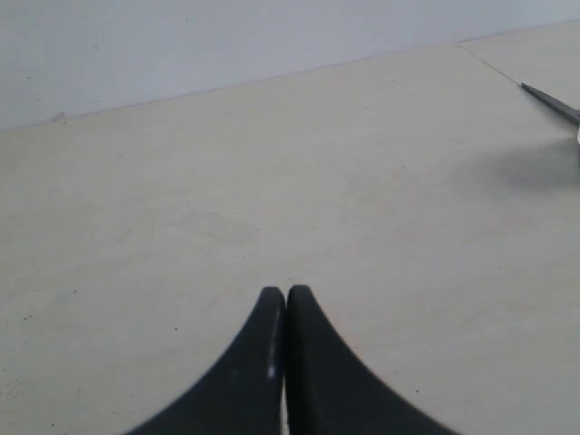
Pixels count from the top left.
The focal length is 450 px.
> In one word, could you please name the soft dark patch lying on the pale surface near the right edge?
Shadow
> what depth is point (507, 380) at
26.2 cm
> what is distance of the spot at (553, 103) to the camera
49.5 cm
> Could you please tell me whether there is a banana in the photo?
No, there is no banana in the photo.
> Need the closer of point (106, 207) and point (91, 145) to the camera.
point (106, 207)
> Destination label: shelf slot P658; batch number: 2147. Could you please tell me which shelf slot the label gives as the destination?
The label gives shelf slot P658 as the destination.
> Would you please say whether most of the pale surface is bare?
Yes, mostly bare.
